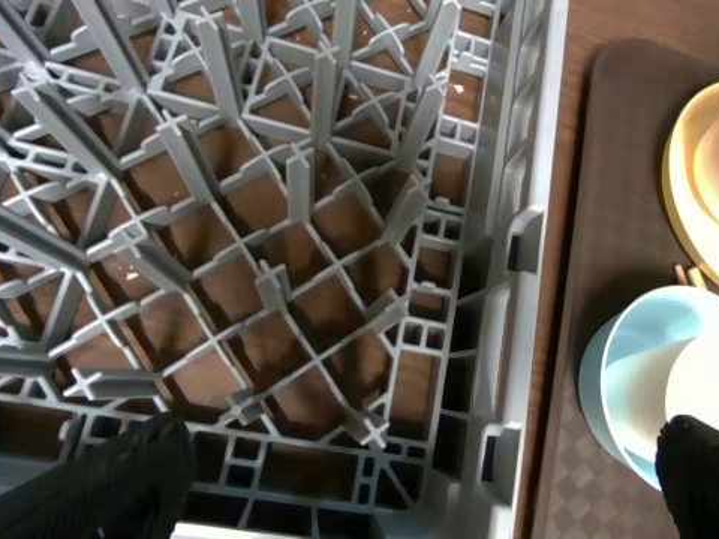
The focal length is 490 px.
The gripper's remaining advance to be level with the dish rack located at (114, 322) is 14.6 centimeters.
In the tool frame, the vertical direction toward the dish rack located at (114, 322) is down.
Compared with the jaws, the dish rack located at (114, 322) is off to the left.
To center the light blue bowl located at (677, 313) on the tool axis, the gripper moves 16.1 centimeters right and 8.5 centimeters down.
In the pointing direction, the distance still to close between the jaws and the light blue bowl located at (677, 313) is 18.9 centimeters.
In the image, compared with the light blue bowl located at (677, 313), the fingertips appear lower.
